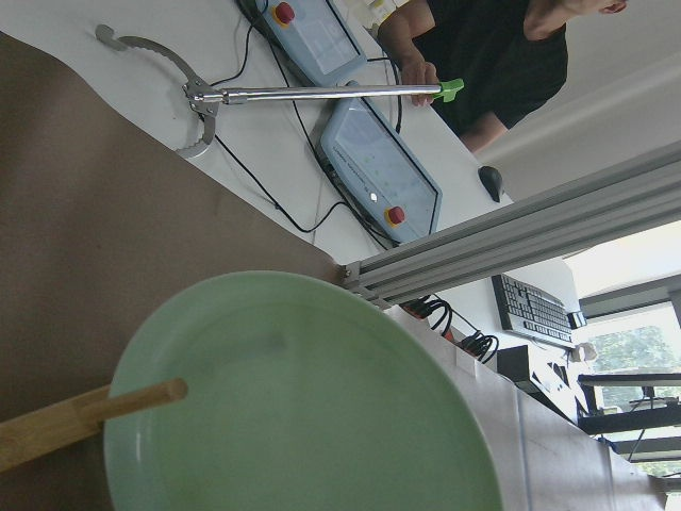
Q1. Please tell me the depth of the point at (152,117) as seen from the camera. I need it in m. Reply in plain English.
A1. Along the camera's viewing axis, the point at (152,117) is 0.553 m out.

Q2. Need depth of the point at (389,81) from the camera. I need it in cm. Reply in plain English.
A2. The point at (389,81) has a depth from the camera of 110.5 cm.

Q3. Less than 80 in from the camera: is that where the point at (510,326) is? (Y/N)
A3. Y

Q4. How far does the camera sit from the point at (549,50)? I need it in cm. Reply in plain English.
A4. From the viewpoint of this photo, the point at (549,50) is 141.1 cm away.

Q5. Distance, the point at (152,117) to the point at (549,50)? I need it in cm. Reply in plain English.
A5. The direct distance between the point at (152,117) and the point at (549,50) works out to 125.6 cm.

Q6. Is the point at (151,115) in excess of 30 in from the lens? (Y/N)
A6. N

